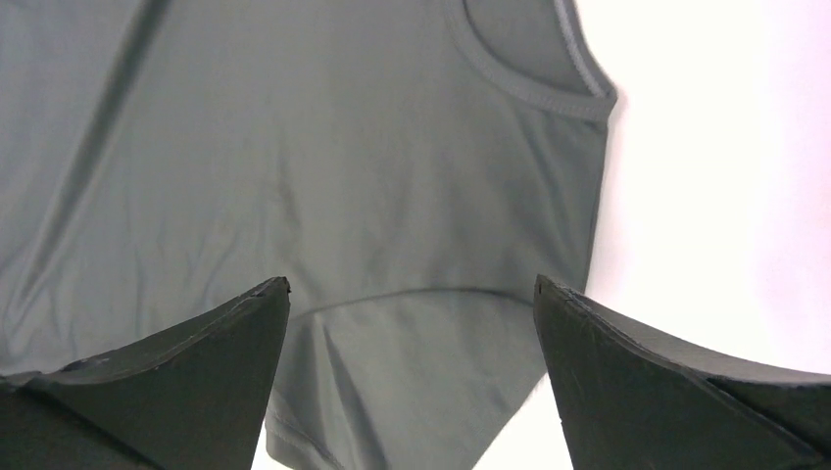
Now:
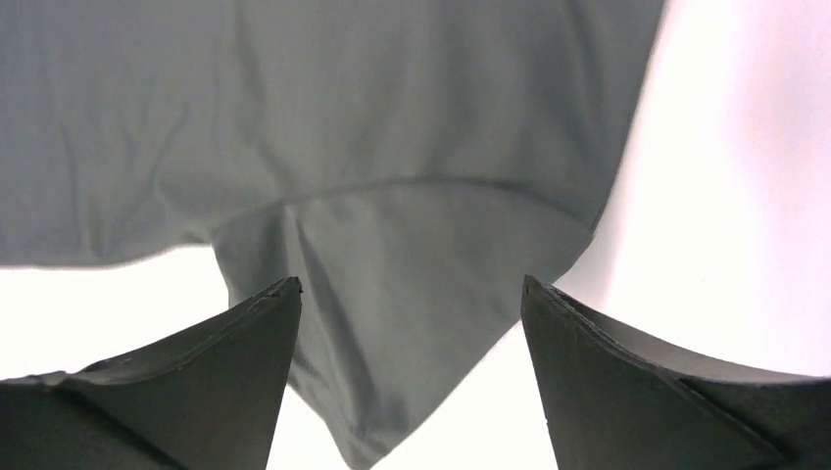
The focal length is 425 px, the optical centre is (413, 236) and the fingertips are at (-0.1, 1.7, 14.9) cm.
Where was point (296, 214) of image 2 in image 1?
[324, 322]
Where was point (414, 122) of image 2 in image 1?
[418, 243]
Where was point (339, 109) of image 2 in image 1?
[358, 234]
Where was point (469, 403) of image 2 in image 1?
out of view
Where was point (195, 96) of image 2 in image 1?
[244, 226]
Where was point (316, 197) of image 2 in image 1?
[340, 306]
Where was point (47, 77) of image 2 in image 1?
[129, 214]
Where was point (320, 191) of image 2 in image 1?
[344, 301]
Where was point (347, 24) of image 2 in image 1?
[364, 170]
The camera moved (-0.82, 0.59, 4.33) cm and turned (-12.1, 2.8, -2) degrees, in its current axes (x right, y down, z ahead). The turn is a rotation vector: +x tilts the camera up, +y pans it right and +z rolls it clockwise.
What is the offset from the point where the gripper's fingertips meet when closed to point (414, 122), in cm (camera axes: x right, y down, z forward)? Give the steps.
In image 1: (418, 243)
Lens distortion: small
Without the rotation = (418, 243) rotated by (12.1, -2.8, 2) degrees = (398, 152)
Shift in y = 152 - 122 = 30 px
Pixels from centre = 152 - 236 = -84 px
Depth = (focal length * move down - pixels from centre * move ahead) / shift = (425 * 0.59 - (-84) * 4.33) / 30 = (250.75 - (-363.72)) / 30 = 614.47 / 30 = 20.5 cm
Right of the camera = (x - centre x) * depth / focal length = (414 - 413) * 20.5 / 425 = 0.0 cm
Down from the camera = (y - centre y) * depth / focal length = (122 - 236) * 20.5 / 425 = -5.5 cm
From the fingertips = (right, down, depth) - fingertips = (0.0, -5.5, 20.5) - (-0.1, 1.7, 14.9) = (0.1, -7.2, 5.6) cm
Would the fingertips close on that exact spot? no
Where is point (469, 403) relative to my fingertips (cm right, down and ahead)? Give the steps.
In image 1: out of view, so can't triangulate
Estimated depth: about 20.8 cm
Right of the camera = (x - centre x) * depth / focal length = (469 - 413) * 20.8 / 425 = 2.7 cm
Down from the camera = (y - centre y) * depth / focal length = (403 - 236) * 20.8 / 425 = 8.2 cm
From the fingertips = (right, down, depth) - fingertips = (2.7, 8.2, 20.8) - (-0.1, 1.7, 14.9) = (2.8, 6.5, 5.9) cm
Would the fingertips close on that exact spot? no
